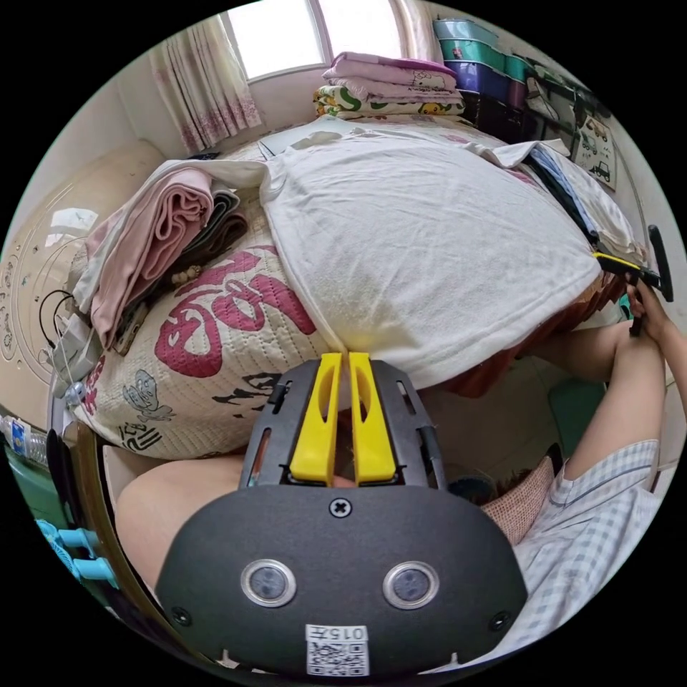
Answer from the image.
### how far away is the point at x=258, y=361 from the camera in this shot
[inches]
8.6

### How far is the point at x=340, y=321 located from the point at x=398, y=227 (inches)?
6.3

### I'm trying to tell which is farther from the camera, the point at x=340, y=321 or the point at x=177, y=249.
point at x=177, y=249

### How far from the point at x=210, y=415 is the point at x=165, y=325 (inches)?
6.0

### please estimate depth for the point at x=509, y=376
[inches]
27.8

